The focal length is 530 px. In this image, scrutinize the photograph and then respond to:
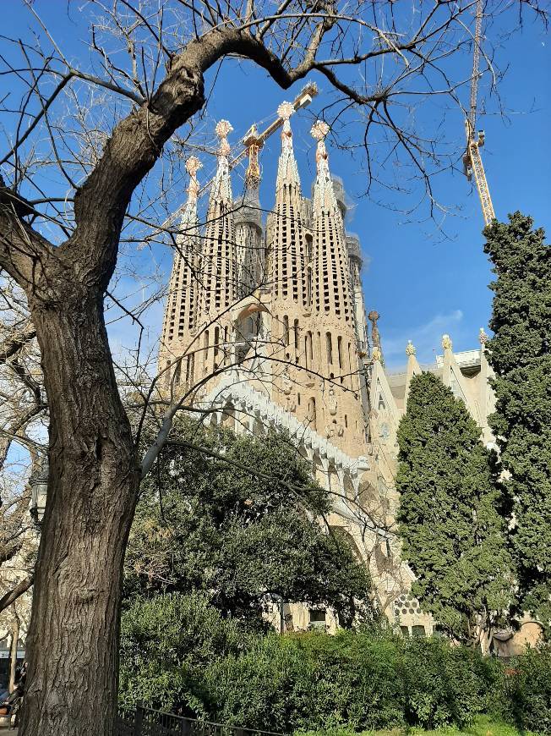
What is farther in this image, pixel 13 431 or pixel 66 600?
pixel 13 431

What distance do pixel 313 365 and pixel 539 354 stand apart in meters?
16.2

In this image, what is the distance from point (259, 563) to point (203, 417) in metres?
7.34

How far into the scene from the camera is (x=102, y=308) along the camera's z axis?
2.21m

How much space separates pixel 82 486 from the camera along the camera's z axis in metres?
1.85

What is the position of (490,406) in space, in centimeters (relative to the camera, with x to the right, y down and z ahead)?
(1215, 217, 2994)

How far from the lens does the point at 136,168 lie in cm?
230

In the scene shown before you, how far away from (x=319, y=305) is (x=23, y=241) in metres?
27.7

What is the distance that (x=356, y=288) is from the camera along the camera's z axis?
4216cm

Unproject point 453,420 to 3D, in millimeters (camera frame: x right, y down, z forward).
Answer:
(4447, 1299, 13242)

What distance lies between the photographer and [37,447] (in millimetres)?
3268

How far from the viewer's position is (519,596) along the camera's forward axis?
10.5 m

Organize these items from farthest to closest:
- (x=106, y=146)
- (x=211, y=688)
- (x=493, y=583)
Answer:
(x=493, y=583) → (x=211, y=688) → (x=106, y=146)

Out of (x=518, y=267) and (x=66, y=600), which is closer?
(x=66, y=600)

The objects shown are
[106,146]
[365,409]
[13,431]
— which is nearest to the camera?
[106,146]

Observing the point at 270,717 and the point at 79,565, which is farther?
the point at 270,717

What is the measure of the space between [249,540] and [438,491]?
15.6 feet

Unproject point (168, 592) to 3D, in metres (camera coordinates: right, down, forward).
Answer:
(-1.89, 3.96, 9.35)

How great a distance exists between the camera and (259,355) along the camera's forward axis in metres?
3.18

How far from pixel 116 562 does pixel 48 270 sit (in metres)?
1.15

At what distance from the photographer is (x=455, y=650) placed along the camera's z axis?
27.3ft

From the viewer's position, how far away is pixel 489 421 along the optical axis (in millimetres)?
11562

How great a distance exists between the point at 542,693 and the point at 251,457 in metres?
6.74
